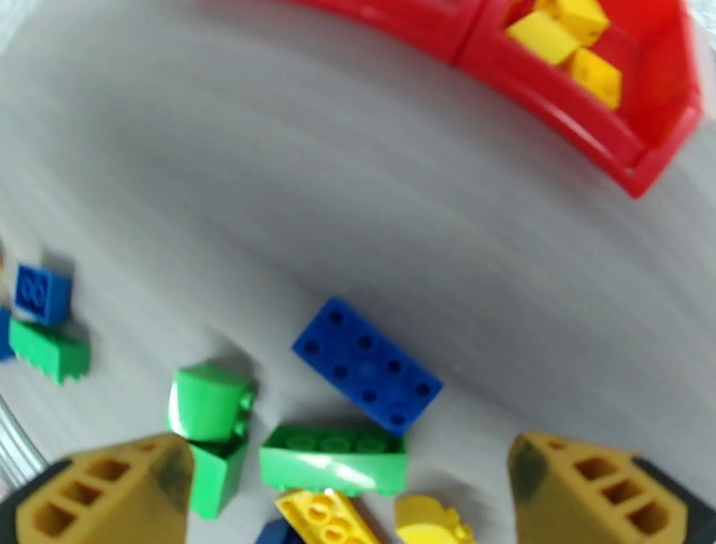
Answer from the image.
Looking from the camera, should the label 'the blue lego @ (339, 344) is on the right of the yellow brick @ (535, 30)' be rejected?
yes
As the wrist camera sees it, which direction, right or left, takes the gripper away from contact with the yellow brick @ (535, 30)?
left
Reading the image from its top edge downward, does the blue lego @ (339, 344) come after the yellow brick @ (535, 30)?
yes
